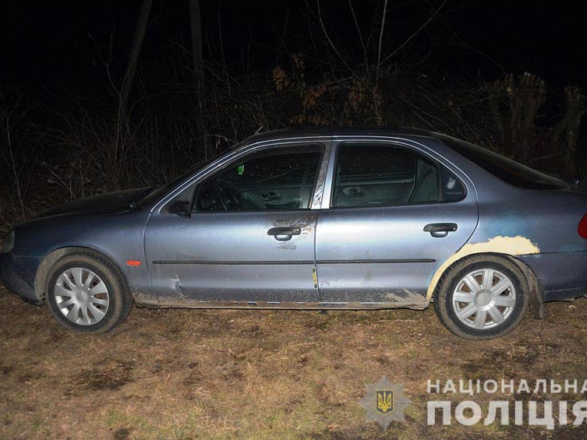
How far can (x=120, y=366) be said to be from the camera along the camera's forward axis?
455cm

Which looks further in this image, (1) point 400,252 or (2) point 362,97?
(2) point 362,97

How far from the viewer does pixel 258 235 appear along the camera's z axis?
183 inches

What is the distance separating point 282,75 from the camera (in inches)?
357

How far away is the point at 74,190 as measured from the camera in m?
8.76

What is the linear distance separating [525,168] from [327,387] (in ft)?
7.96

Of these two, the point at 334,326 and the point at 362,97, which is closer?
the point at 334,326

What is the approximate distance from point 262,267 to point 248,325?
2.48 ft

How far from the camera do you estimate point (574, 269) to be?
4512 millimetres

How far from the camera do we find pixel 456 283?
461cm

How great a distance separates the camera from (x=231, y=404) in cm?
399

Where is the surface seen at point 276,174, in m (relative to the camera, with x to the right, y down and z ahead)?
(-0.15, -0.39, 5.33)

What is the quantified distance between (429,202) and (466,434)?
169 cm

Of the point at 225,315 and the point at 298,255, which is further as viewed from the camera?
the point at 225,315

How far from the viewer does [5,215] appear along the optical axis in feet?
28.4

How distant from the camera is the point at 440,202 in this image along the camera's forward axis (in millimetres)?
4596

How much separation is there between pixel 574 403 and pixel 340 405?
1.46 m

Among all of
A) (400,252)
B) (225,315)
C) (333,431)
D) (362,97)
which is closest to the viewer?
(333,431)

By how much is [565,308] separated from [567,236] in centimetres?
115

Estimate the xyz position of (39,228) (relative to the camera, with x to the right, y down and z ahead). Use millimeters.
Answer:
(-2084, 70, 5153)

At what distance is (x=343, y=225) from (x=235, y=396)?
4.65 feet

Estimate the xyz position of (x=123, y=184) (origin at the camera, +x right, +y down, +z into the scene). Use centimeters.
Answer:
(-239, -50, 883)

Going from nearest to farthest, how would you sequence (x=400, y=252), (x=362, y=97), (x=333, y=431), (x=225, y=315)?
(x=333, y=431) < (x=400, y=252) < (x=225, y=315) < (x=362, y=97)
